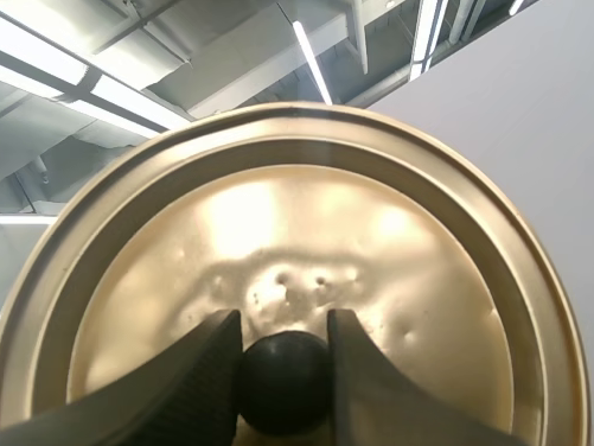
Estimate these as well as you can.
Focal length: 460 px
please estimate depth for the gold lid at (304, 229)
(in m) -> 0.15
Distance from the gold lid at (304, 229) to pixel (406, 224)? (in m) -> 0.03
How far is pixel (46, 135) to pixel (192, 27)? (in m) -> 1.10
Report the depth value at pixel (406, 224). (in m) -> 0.15
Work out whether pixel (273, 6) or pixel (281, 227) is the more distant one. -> pixel (273, 6)
